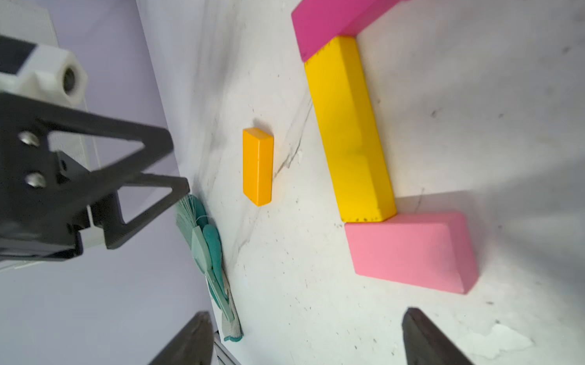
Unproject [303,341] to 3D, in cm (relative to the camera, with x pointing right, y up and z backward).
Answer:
(1.2, -14.3, -25.9)

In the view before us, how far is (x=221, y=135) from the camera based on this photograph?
323mm

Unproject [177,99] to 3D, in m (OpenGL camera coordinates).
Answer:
(-0.188, 0.130, -0.443)

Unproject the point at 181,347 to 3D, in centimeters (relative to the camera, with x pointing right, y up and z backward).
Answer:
(-3.2, -4.4, -7.9)

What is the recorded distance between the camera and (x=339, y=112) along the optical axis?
0.14 meters

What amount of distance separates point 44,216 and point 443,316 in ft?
0.66

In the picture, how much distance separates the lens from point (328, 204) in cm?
18.7

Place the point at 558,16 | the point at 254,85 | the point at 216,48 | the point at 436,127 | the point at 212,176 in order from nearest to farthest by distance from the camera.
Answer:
1. the point at 558,16
2. the point at 436,127
3. the point at 254,85
4. the point at 216,48
5. the point at 212,176

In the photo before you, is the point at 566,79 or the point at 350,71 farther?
the point at 350,71

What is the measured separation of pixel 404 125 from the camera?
4.99 inches

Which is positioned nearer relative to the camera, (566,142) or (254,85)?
(566,142)

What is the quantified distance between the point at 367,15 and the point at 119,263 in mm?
584

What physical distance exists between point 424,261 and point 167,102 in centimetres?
52.3

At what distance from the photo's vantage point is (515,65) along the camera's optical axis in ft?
0.29

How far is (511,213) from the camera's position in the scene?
0.10 metres

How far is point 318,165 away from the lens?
0.19 meters

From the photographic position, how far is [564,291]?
9.1 cm

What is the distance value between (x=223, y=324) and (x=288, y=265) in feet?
0.91

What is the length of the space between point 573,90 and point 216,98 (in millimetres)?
301

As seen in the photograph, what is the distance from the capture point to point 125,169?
0.516 feet

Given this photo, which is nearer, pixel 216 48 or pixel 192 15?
pixel 216 48

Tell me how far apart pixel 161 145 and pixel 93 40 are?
0.54 metres

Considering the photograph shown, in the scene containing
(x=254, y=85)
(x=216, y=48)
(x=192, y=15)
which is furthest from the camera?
(x=192, y=15)
